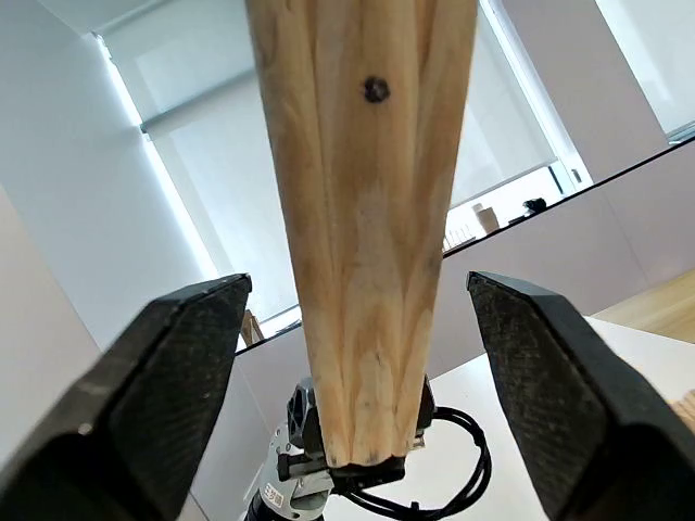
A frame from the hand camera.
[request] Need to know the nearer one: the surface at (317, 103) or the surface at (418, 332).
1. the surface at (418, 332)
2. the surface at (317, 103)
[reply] 2
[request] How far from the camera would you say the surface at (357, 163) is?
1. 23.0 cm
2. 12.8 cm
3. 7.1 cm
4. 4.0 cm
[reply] 3
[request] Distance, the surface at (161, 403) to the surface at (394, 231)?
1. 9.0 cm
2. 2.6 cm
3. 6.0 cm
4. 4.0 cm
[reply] 3
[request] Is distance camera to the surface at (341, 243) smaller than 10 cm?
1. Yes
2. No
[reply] 1
